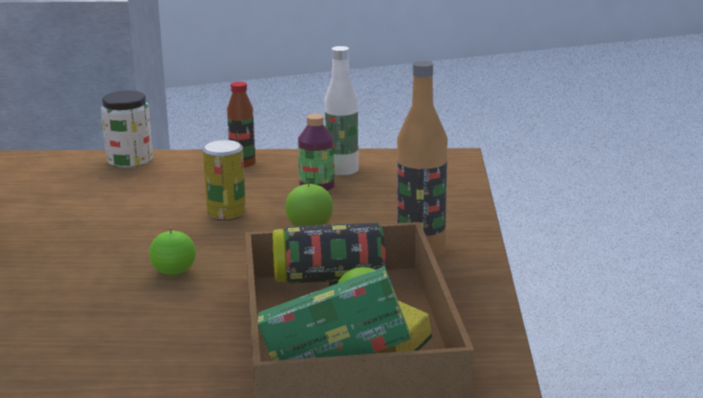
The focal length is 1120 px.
Question: what is distance between the can at (224, 180) and the bottle at (241, 122)
Answer in m.
Answer: About 0.25 metres

Question: What's the range from the camera to the can at (224, 180) in m?
Answer: About 1.84 metres

Question: From this vantage point, how far off is the point at (269, 101) in m?
Answer: About 4.75 metres

Question: How far is the box at (336, 320) from where the picture was taken in m?
Answer: About 1.33 metres

Question: Which is closer: the point at (441, 220), the bottle at (241, 122)?
Answer: The point at (441, 220)

